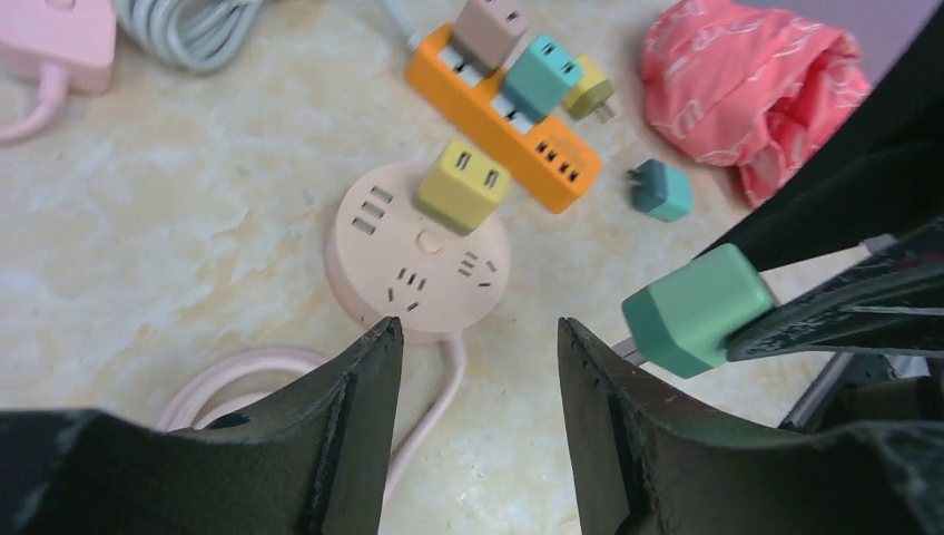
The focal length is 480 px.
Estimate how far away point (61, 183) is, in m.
0.233
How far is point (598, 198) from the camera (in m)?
0.401
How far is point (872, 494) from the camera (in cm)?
3.5
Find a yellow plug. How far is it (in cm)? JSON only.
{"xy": [463, 186], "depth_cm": 25.3}
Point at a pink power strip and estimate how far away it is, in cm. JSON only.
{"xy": [57, 32], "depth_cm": 22.8}
